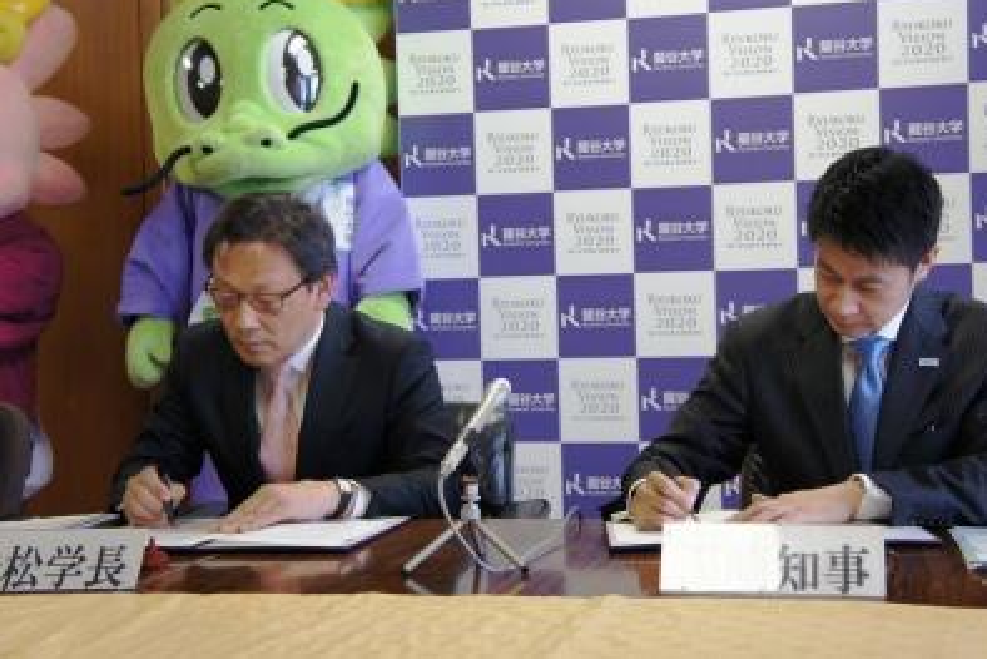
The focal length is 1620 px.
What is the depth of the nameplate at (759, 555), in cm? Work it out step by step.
Edges: (660, 557), (886, 562)
True span: about 23.6 cm
Apparent span = sqrt((886 - 660)^2 + (562 - 557)^2) = 226 px
Distance = focal length * true span / apparent span = 1620 * 23.6 / 226 = 169.2 cm
